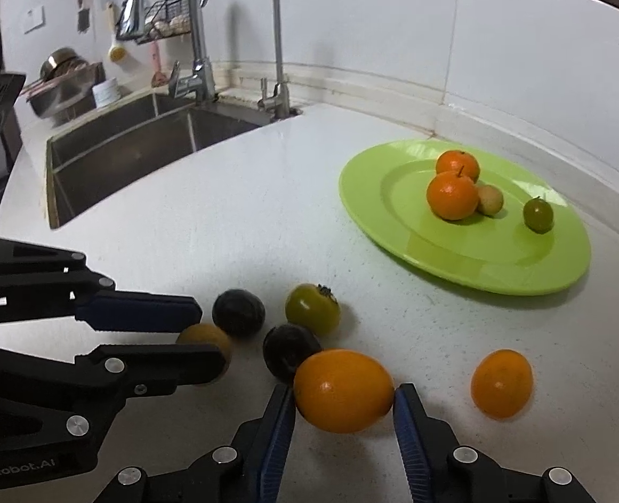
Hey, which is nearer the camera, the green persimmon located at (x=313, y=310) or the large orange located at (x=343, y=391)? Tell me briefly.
Pretty sure it's the large orange.

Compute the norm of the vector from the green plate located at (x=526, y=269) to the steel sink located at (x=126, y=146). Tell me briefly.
I get 72.0 cm.

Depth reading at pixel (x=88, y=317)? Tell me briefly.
Close to 11.4 cm.

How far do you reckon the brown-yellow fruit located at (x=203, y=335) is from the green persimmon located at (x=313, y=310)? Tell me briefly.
About 5.5 cm, straight-line.

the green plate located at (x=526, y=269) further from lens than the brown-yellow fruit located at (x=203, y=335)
yep

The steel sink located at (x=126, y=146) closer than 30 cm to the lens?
nope

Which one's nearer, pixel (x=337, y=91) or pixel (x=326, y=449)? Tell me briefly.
Pixel (x=326, y=449) is closest.

